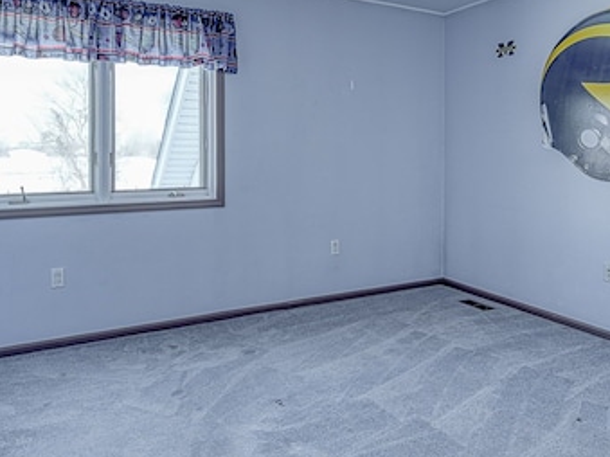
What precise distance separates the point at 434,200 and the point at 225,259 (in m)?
1.93

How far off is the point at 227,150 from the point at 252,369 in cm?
151

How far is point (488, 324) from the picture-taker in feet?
12.9

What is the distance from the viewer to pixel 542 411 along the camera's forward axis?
9.01 feet

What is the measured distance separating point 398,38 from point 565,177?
174 cm

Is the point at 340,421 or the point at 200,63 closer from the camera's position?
the point at 340,421

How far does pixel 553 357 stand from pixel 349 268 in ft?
5.56

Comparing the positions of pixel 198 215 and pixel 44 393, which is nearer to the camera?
pixel 44 393

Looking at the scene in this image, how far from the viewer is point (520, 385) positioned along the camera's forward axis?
301 cm

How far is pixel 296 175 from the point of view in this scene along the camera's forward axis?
4.28 meters

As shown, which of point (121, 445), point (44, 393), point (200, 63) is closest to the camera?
point (121, 445)

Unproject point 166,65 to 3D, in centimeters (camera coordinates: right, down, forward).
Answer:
(-89, -106, 363)

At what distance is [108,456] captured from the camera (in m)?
2.45

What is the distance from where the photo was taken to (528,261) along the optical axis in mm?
4205

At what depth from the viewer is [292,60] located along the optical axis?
412 centimetres

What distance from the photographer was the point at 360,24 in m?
4.36

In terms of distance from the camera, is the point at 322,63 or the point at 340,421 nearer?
the point at 340,421

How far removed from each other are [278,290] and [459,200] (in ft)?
5.64

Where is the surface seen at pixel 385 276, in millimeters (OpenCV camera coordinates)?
(674, 375, 4784)

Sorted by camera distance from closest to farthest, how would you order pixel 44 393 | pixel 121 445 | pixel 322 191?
pixel 121 445
pixel 44 393
pixel 322 191

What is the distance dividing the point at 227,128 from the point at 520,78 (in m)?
2.18

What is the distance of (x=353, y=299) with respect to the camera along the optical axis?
4570 millimetres

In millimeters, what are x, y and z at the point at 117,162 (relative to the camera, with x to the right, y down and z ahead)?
(-1203, -436, 3718)
